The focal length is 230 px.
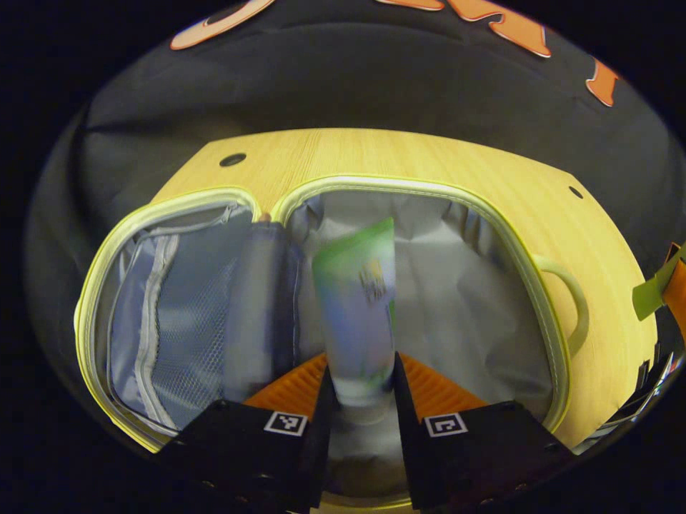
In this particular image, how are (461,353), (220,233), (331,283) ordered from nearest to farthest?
(331,283)
(461,353)
(220,233)

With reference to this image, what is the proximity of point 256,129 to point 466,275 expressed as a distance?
53.4 centimetres

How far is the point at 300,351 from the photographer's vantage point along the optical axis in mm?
157

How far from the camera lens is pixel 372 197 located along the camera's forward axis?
8.81 inches

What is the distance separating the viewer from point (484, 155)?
423 mm

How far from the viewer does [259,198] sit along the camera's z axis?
32.5 cm

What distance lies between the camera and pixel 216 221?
0.223 metres

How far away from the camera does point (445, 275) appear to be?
0.216 meters

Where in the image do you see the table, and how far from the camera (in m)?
(409,157), 0.397 m

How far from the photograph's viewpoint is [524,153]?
433 millimetres

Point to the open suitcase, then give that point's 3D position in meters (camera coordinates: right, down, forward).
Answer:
(539,285), at (0.155, 0.026, 0.131)

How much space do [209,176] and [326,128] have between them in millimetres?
285

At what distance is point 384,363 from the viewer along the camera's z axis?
0.107 meters

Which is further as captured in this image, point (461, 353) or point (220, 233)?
point (220, 233)

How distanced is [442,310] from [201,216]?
27.7 centimetres

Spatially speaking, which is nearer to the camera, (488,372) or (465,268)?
(488,372)

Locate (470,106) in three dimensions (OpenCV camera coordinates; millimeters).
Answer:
(264, -381, 335)

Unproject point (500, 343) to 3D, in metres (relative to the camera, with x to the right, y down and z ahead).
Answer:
(0.137, 0.087, 0.153)

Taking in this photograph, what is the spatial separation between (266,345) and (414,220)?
0.665 ft

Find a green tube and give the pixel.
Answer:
(356, 306)
